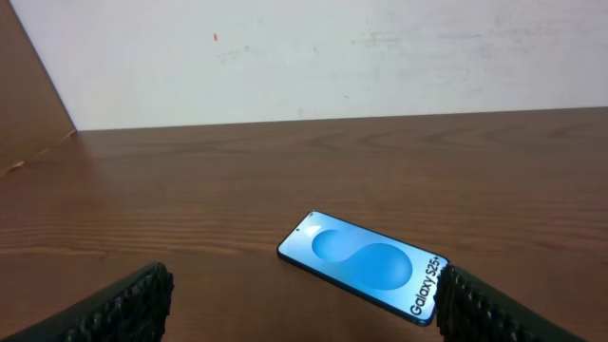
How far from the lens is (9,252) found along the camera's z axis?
1.135 ft

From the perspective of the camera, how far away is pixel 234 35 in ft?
1.743

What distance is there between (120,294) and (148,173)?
1.485 ft

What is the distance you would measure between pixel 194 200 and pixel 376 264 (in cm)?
24.9

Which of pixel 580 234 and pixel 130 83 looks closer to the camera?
pixel 580 234

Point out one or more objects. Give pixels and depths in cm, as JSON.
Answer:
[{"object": "pale wall", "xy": [313, 57], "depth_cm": 54.7}]

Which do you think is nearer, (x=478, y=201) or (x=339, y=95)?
(x=478, y=201)

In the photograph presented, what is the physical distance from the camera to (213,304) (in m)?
0.272

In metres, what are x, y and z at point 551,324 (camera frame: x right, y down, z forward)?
(0.049, 0.030, 0.060)

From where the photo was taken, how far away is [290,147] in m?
0.516

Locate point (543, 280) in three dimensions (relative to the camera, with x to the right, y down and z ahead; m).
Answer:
(0.210, 0.097, 0.270)

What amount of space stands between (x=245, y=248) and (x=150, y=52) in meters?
0.428

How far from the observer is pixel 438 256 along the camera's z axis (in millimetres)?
294

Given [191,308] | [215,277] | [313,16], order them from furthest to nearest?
1. [313,16]
2. [215,277]
3. [191,308]

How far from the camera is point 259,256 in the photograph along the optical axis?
12.47 inches

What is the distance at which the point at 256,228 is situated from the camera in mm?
354

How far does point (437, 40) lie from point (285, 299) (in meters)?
0.486

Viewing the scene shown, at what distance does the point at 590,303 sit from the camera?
0.250 meters
